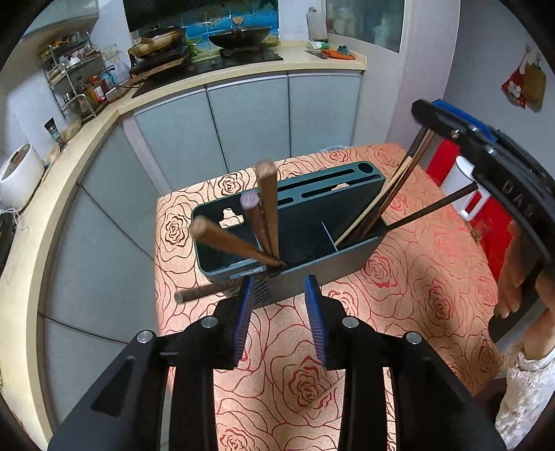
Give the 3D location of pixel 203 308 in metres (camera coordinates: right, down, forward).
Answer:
(-0.115, 0.123, 0.306)

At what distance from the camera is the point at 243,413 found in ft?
0.71

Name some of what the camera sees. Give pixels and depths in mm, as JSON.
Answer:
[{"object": "utensil holder", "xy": [338, 267], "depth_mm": 264}, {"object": "table", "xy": [399, 295], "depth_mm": 296}]

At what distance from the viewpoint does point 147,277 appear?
82.4cm

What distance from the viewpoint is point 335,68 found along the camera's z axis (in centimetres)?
75.3

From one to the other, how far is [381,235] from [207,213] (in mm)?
197

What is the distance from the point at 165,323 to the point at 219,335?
0.939ft

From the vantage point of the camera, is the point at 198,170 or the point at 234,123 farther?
the point at 198,170

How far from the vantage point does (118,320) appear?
1.749 ft

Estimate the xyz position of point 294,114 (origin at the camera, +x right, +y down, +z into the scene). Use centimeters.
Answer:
(8.6, -57.0, 94.6)

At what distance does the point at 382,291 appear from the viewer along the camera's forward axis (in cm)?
30.4

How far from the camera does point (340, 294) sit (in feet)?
1.01

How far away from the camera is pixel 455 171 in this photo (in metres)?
0.54

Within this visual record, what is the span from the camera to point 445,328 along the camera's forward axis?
25.0cm

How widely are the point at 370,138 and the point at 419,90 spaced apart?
0.39m

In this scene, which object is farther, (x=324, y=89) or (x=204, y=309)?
(x=324, y=89)

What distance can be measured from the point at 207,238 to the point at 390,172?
0.50 metres

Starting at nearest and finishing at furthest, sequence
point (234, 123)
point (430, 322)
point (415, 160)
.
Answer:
point (415, 160) < point (430, 322) < point (234, 123)
